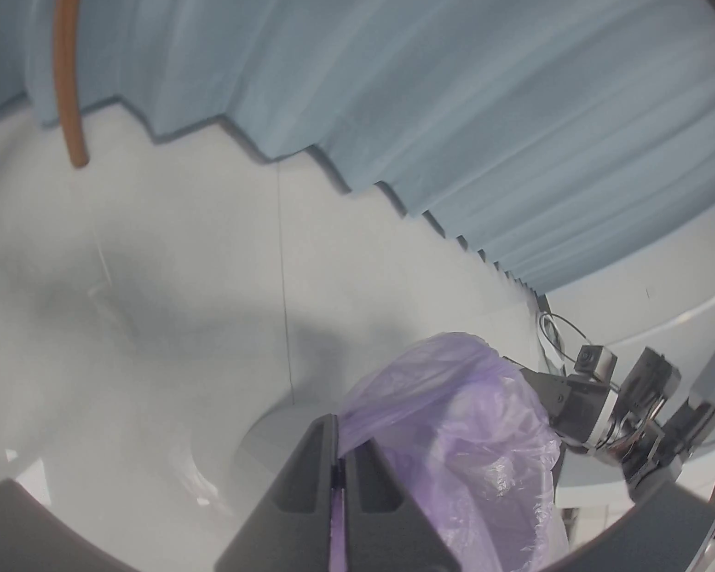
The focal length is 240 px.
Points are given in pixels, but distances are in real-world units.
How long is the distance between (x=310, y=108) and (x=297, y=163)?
0.500 ft

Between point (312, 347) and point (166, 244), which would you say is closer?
point (166, 244)

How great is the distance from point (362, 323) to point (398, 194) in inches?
14.64

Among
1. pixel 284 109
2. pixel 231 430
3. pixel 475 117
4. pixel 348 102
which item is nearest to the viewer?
pixel 231 430

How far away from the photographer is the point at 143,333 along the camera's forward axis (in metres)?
0.185

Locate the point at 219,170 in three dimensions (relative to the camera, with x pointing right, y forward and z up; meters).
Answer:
(-0.212, 0.316, 0.185)

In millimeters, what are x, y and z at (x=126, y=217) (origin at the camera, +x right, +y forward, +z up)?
(-275, 204, 87)

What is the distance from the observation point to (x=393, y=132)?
370 mm

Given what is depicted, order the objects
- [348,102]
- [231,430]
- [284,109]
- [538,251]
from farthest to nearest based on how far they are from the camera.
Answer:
[538,251] > [348,102] > [284,109] > [231,430]

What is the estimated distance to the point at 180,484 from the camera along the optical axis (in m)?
0.151

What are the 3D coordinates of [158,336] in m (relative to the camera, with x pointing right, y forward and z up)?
(-0.207, 0.195, -0.051)

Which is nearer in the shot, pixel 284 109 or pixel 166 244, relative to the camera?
pixel 166 244

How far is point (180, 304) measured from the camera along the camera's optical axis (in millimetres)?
222

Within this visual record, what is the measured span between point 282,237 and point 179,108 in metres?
0.248

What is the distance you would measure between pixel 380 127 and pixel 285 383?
1.408ft

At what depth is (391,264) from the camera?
1.680 ft

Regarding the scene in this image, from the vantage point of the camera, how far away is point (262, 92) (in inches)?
10.99

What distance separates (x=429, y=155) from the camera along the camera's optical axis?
0.505 m

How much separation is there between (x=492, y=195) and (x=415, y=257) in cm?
29.5

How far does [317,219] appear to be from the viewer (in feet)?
1.360

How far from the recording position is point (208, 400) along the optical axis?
20.6 centimetres

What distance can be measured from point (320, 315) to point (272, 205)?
19.3cm

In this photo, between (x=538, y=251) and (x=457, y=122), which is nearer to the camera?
(x=457, y=122)
